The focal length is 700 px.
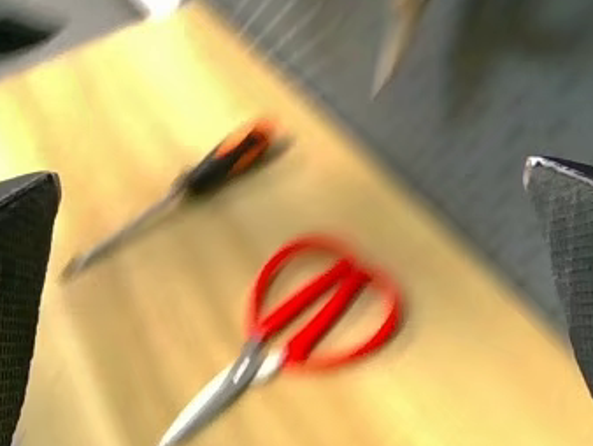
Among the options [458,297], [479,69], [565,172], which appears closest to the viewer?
[565,172]

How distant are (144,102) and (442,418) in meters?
0.35

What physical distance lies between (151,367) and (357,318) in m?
0.12

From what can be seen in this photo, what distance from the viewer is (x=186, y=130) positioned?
1.787ft

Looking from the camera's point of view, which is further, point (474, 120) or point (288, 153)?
point (288, 153)

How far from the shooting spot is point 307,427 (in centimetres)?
38.3

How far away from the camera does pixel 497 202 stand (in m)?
0.41

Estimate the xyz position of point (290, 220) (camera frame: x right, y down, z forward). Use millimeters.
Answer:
(-5, -3, 474)

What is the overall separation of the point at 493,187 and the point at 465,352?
0.304 ft

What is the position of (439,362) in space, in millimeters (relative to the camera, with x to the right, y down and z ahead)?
(77, 75, 398)

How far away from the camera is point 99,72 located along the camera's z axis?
61.4cm

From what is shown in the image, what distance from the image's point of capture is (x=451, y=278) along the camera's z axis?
43.0 cm

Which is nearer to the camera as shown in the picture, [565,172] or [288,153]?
[565,172]

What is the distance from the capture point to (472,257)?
43.8 centimetres

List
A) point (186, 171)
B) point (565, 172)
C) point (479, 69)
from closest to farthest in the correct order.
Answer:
1. point (565, 172)
2. point (479, 69)
3. point (186, 171)

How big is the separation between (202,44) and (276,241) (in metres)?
0.24

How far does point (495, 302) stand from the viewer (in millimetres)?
416

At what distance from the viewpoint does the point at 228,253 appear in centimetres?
46.2

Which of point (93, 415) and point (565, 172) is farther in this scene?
point (93, 415)

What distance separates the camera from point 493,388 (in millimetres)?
386

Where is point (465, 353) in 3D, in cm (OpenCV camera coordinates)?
(9.2, 7.0, 39.9)

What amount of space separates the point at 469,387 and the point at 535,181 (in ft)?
0.99

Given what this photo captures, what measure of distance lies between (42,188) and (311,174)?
0.41m
